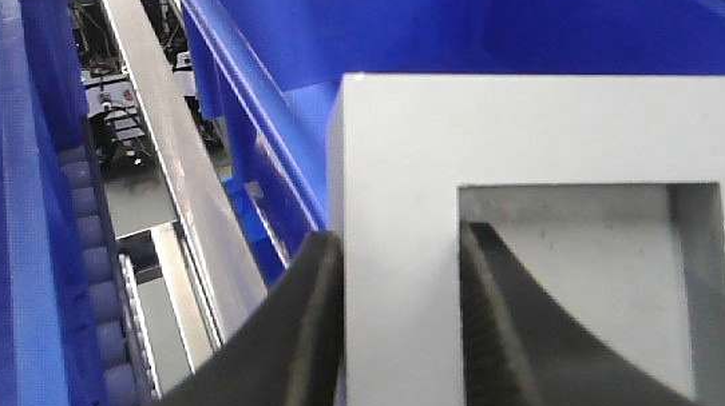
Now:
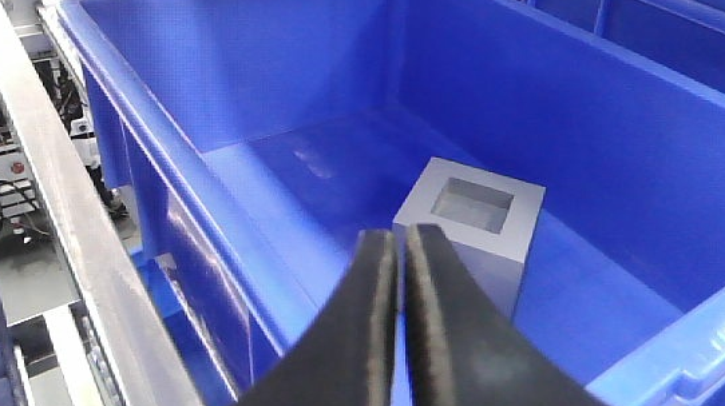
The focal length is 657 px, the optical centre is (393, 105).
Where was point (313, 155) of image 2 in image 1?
hidden
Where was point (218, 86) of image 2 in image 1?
[306, 26]
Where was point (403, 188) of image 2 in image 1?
hidden
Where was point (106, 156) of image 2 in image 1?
[202, 90]
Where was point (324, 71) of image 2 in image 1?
[408, 15]
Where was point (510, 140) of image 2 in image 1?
hidden
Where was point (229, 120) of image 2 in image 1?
[316, 60]
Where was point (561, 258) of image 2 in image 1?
hidden
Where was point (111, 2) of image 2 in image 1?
out of view
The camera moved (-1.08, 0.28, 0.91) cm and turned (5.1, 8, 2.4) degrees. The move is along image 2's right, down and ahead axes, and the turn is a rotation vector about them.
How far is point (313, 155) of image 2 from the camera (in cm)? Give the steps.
Match in image 1: hidden, so can't triangulate
Depth ≈ 63.3 cm
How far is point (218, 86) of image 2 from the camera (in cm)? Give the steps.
Match in image 1: (306, 26)
Lens distortion: small
Without the rotation = (306, 26) rotated by (-5.1, -8, -2.4) degrees = (209, 89)
Parallax in x = 209 − 218 = -9 px, too small to triangulate
Depth ≈ 60.0 cm
